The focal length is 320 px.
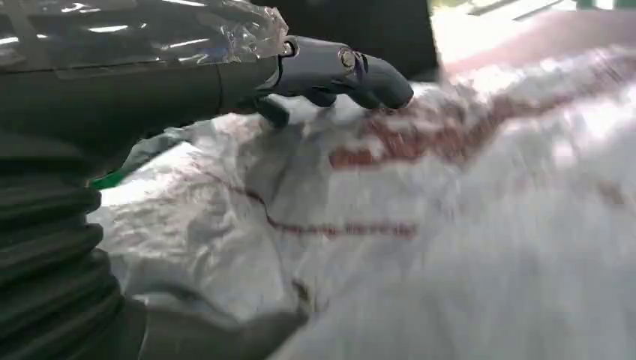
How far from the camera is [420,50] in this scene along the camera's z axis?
0.986ft
